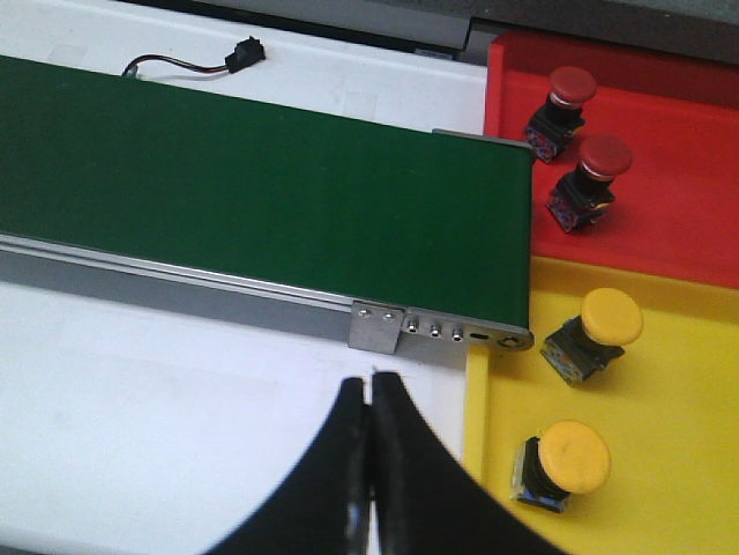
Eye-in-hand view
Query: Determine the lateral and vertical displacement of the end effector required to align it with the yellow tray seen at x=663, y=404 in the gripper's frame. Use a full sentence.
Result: In the end effector's frame, pointing the fingers straight at the yellow tray seen at x=663, y=404 calls for a shift of 20.3 centimetres right and 16.1 centimetres down.
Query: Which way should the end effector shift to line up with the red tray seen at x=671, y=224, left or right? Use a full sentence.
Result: Relative to the end effector, the red tray seen at x=671, y=224 falls on the right.
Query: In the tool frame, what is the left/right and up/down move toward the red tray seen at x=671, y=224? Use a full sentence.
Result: To center the red tray seen at x=671, y=224 on the tool axis, the gripper moves 25.1 centimetres right and 6.7 centimetres down.
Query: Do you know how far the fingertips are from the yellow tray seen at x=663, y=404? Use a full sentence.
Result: The distance from the fingertips to the yellow tray seen at x=663, y=404 is 35.7 centimetres.
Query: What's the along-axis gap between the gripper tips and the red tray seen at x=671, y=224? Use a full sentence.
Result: Along the gripper's pointing direction, the red tray seen at x=671, y=224 lies ahead of the fingertips by 36.7 centimetres.
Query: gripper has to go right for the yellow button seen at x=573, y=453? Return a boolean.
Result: True
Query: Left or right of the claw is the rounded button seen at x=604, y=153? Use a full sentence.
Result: Compared with the jaws, the rounded button seen at x=604, y=153 is off to the right.
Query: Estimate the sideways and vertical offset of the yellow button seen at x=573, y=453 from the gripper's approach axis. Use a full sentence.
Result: To line the gripper up with the yellow button seen at x=573, y=453 in its own frame, it should move 10.5 centimetres right and 12.9 centimetres down.
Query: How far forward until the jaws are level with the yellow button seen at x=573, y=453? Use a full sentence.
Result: In the gripper's forward direction, the gap from the tips to the yellow button seen at x=573, y=453 measures 15.2 centimetres.
